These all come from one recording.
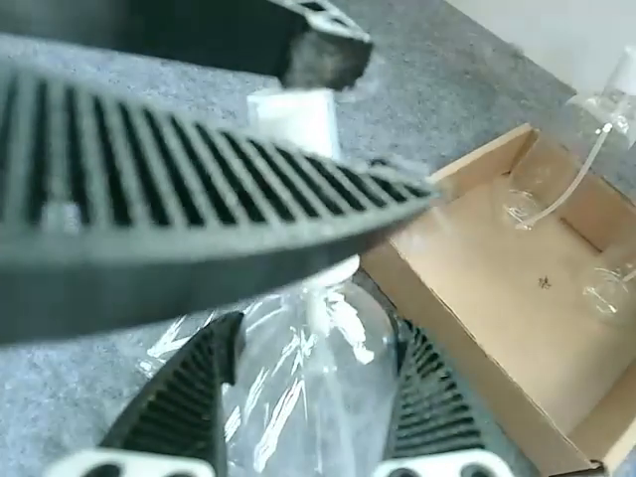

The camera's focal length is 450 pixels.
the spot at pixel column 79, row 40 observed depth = 62 mm
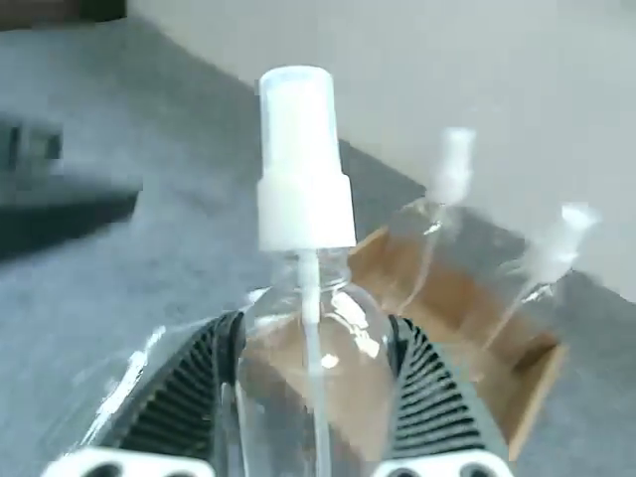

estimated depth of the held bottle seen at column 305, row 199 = 110 mm
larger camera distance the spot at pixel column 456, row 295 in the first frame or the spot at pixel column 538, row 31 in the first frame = the spot at pixel column 538, row 31 in the first frame
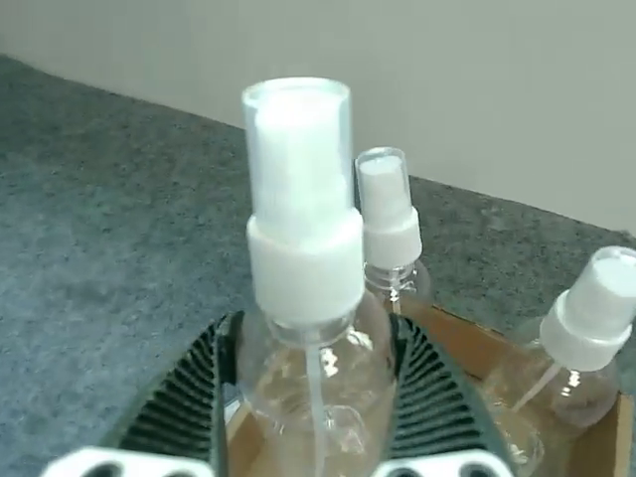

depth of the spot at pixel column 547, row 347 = 152 mm
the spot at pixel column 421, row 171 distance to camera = 360 mm
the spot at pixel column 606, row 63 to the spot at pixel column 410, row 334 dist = 228 mm
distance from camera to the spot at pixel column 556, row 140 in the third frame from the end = 280 mm
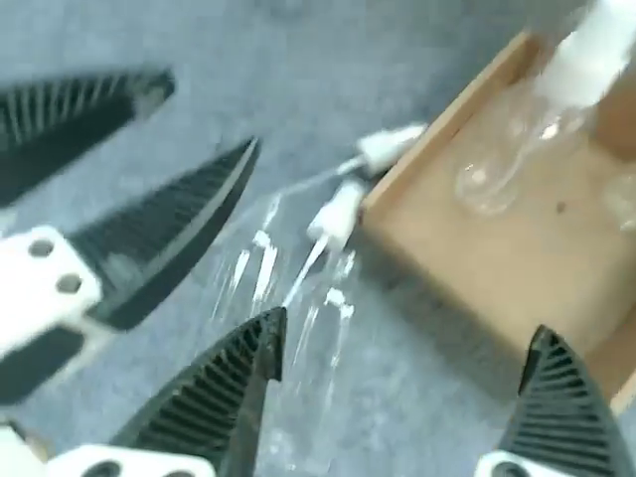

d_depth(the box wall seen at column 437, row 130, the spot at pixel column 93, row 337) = 135 mm
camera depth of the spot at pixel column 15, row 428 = 236 mm
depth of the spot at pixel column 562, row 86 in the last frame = 165 mm
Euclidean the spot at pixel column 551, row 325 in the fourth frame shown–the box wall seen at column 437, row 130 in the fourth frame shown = 124 mm
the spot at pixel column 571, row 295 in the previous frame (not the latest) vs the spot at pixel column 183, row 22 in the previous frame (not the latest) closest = the spot at pixel column 571, row 295 in the previous frame (not the latest)
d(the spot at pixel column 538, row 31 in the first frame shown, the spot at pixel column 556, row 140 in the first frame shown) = 185 mm
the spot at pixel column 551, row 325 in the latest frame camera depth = 249 mm
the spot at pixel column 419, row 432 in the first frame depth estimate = 83 mm
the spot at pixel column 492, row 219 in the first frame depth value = 300 mm
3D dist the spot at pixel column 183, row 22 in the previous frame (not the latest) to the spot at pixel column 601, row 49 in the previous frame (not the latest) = 299 mm
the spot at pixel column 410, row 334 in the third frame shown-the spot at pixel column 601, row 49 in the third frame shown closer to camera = the spot at pixel column 410, row 334 in the third frame shown
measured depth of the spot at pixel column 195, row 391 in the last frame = 87 mm
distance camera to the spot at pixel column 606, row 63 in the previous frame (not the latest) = 248 mm
